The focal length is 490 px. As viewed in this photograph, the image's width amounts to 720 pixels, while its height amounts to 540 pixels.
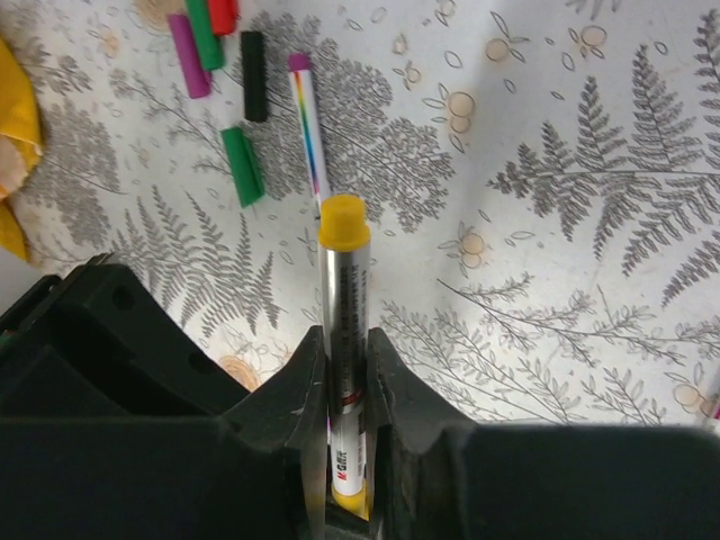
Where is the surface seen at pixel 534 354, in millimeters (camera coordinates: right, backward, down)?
(79, -222, 39)

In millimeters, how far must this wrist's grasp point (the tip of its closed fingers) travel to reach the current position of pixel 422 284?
96

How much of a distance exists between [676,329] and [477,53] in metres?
0.134

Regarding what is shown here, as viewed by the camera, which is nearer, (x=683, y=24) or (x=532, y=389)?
(x=683, y=24)

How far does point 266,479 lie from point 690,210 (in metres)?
0.187

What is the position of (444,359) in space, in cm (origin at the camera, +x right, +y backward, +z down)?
(4.3, -24.6, 4.5)

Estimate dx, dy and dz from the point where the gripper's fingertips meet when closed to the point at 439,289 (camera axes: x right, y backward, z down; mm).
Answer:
(42, -86, -11)

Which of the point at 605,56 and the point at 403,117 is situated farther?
the point at 403,117

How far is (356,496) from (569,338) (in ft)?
0.388

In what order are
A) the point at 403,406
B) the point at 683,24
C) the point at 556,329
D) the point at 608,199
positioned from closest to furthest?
the point at 403,406, the point at 683,24, the point at 608,199, the point at 556,329

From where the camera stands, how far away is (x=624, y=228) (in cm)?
18.9

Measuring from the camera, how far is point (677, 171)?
0.175 metres

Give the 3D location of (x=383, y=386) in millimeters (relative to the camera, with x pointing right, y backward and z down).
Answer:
(4, -95, 23)

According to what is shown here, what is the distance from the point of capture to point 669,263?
18.5 centimetres

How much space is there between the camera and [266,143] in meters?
0.255

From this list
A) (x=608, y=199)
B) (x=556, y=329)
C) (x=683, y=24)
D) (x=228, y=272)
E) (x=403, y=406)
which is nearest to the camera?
(x=403, y=406)

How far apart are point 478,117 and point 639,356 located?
0.118 m

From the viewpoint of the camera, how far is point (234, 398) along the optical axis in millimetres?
163

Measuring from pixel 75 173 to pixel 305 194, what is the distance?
0.195 metres

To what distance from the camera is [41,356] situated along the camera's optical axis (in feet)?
0.399

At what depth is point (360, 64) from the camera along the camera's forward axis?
21.8cm

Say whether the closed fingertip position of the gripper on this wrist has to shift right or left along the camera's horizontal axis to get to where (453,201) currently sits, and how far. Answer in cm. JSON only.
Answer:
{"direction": "right", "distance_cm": 4.5}

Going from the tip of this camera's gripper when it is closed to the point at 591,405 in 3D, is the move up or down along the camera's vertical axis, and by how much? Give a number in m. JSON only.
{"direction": "down", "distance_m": 0.041}

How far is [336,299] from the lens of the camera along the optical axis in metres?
0.109

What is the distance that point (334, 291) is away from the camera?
0.108 meters

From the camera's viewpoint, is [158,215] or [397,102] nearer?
[397,102]

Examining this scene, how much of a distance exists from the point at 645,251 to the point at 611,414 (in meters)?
0.075
